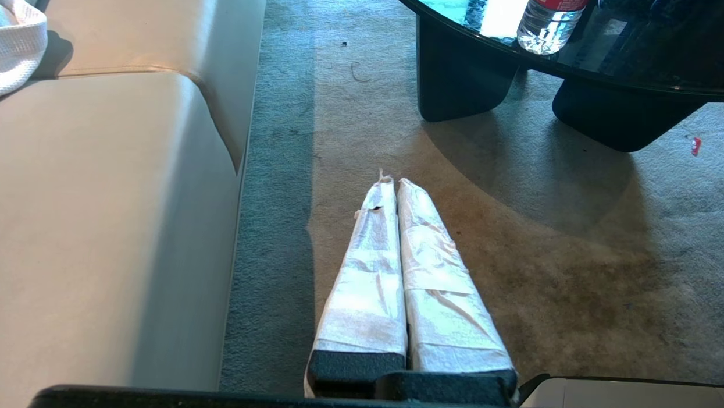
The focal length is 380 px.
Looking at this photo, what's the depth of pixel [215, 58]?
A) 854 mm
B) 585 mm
B
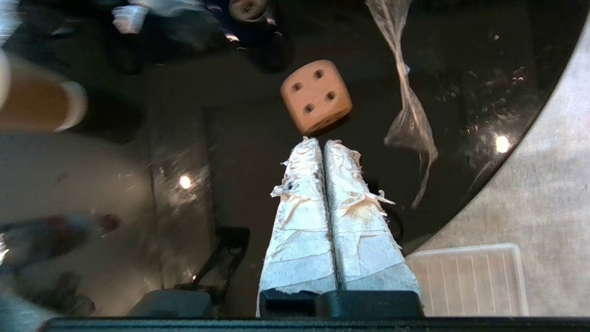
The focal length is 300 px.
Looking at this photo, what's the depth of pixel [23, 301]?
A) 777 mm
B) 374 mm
B
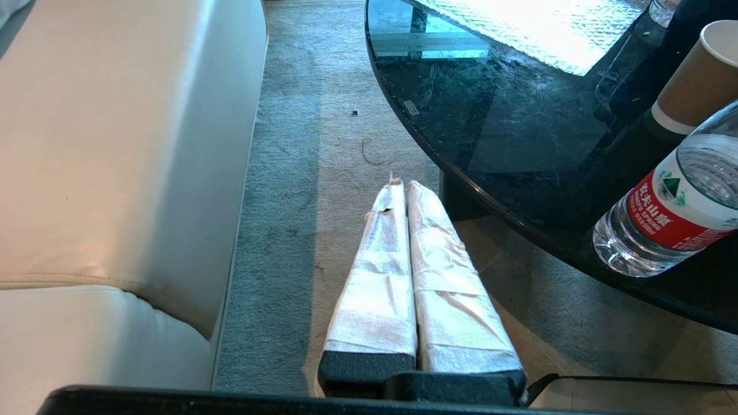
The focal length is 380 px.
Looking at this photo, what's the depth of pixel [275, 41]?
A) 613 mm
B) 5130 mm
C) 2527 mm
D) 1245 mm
D
